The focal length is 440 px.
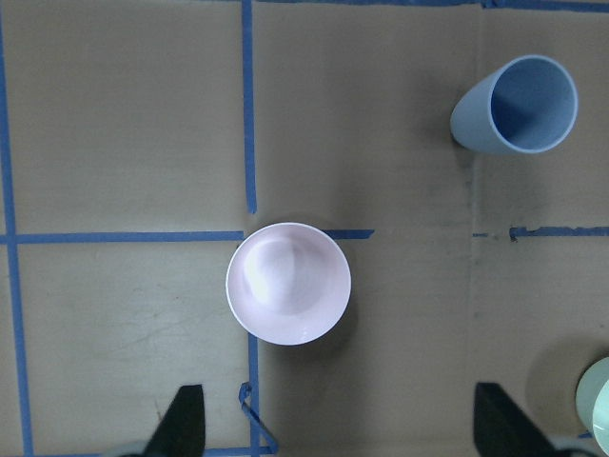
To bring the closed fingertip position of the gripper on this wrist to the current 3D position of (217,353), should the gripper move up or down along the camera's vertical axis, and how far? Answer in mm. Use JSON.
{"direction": "down", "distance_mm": 76}

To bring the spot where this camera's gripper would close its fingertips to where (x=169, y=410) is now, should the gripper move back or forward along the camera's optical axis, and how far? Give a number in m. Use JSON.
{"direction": "back", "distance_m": 0.035}

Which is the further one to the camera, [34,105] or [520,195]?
[520,195]

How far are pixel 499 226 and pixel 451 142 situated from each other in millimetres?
105

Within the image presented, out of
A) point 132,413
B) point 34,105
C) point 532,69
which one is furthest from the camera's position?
point 132,413

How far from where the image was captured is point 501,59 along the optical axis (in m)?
0.459

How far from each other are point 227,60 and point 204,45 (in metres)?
0.027

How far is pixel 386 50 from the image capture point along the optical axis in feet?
1.471

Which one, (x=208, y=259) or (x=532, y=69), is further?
(x=208, y=259)

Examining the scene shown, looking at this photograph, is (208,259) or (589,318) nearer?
(208,259)

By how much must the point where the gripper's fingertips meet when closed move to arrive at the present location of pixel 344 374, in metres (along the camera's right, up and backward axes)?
(0.028, -0.102, -0.322)

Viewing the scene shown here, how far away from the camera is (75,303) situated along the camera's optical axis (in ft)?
1.488

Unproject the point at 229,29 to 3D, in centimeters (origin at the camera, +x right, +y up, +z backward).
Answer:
(-7.8, 19.7, -43.5)

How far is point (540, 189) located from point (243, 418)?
0.408 m

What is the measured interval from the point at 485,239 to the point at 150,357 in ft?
1.247

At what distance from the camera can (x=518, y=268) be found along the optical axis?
48.3cm

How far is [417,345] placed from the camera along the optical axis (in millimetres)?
484

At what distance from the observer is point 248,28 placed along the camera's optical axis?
43.6 centimetres

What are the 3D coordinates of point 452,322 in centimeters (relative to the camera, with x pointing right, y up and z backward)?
(15.8, -10.4, -48.4)

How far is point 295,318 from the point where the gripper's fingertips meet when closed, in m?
0.304

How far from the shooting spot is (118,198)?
1.462ft

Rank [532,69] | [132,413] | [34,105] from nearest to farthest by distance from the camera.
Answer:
[532,69] → [34,105] → [132,413]

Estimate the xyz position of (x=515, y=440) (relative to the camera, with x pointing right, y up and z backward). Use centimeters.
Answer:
(5.5, -5.6, -11.6)

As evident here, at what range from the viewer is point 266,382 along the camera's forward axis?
0.477 m

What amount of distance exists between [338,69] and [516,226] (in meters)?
0.254

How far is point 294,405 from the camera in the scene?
0.482 meters

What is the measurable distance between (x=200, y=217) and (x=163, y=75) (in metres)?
0.145
